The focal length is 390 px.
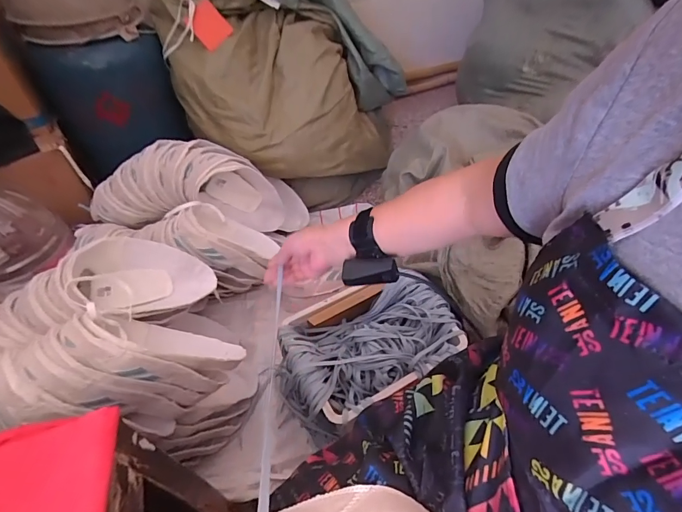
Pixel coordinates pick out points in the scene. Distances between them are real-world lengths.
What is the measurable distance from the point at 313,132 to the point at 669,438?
3.386 feet

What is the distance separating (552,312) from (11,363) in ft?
2.01

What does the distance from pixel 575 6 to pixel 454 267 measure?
94.7 centimetres

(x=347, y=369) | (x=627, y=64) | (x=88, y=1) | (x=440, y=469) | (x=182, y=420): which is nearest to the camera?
(x=627, y=64)

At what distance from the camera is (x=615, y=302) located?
174 mm

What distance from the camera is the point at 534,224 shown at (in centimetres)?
30.3

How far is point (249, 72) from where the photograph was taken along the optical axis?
94.4cm

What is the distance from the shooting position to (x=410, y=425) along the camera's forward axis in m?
0.36

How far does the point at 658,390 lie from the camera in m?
0.16

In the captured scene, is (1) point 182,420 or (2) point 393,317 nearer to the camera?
(1) point 182,420

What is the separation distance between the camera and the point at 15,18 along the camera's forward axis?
834 millimetres

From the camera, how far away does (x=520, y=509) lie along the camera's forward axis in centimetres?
23.6

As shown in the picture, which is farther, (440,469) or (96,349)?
(96,349)

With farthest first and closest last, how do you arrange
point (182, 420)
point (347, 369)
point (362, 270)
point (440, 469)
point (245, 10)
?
point (245, 10), point (347, 369), point (182, 420), point (362, 270), point (440, 469)

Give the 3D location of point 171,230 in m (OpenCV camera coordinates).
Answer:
(-0.353, -0.053, 0.831)

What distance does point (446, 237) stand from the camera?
0.46 m

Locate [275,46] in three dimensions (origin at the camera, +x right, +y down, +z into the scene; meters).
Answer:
(-0.165, -0.538, 1.002)

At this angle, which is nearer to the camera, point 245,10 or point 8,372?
point 8,372

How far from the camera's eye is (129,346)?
530mm

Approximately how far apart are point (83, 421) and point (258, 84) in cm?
83.4

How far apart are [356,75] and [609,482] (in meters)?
1.23

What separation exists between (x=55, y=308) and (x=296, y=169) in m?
0.66

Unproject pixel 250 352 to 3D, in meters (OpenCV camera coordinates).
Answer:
(-0.193, 0.208, 0.846)
